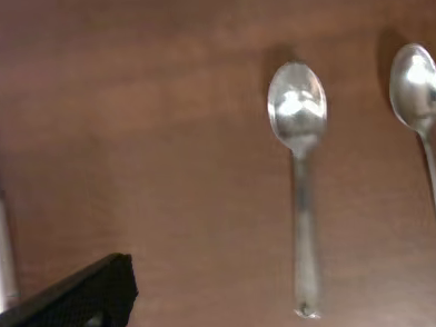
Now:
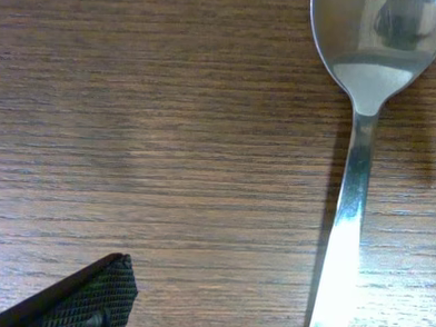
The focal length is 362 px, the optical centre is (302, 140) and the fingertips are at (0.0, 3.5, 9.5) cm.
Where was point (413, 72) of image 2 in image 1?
[313, 135]
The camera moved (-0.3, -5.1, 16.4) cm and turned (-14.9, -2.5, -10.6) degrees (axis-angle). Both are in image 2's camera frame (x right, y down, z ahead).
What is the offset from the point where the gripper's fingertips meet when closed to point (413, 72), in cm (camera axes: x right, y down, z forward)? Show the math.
Match in image 1: (313, 135)
Lens distortion: small
Without the rotation = (313, 135) rotated by (14.9, 2.5, 10.6) degrees = (339, 42)
Disparity in x = 339 − 413 = -74 px
Pixels from centre = 339 − 302 = 37 px
Depth = (focal length × move right − pixels from centre × move ahead) / disparity = (362 × (-0.3) − 37 × 16.4) / (-74) = (-108.6 − 606.8) / (-74) = -715.4 / (-74) = 9.7 cm
Right of the camera = (x − centre x) × depth / focal length = (413 − 302) × 9.7 / 362 = 3.0 cm
Down from the camera = (y − centre y) × depth / focal length = (72 − 140) × 9.7 / 362 = -1.8 cm
From the fingertips = (right, down, depth) − fingertips = (3.0, -1.8, 9.7) − (0.0, 3.5, 9.5) = (3.0, -5.3, 0.2) cm
If I closed now, would that point be between the fingertips? no
